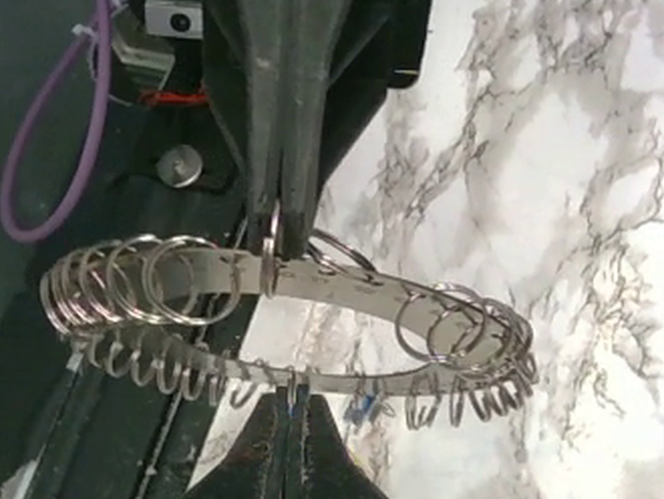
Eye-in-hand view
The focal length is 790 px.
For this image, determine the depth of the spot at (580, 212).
0.472 m
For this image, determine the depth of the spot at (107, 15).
0.438 m
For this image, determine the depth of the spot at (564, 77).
0.510 m
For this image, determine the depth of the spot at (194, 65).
0.532 m
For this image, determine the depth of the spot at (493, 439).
0.426 m
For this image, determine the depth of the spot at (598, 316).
0.446 m
